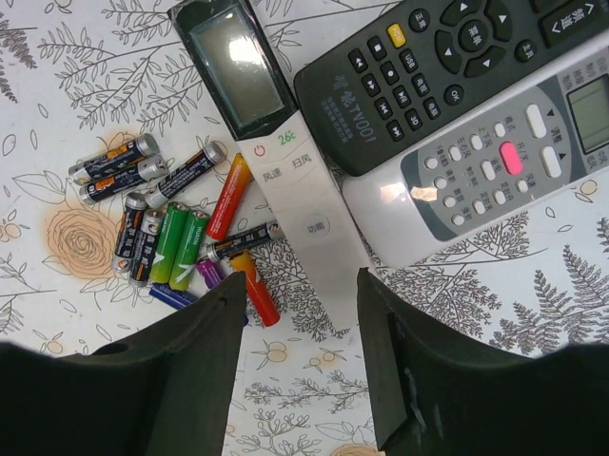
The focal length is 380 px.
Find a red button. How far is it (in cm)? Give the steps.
Position in the image: (508, 151)
Endpoints: (505, 142), (517, 173)
Span in the image = sqrt((517 - 505)^2 + (173 - 142)^2) = 33 px
Physical span: about 1.4 cm
Depth = focal length * physical span / span in the image = 380 * 1.4 / 33 = 16.1 cm
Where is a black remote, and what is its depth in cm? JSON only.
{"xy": [420, 66], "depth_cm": 13.5}
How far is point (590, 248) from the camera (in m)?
0.185
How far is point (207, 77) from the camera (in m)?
0.138
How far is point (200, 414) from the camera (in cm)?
8.4
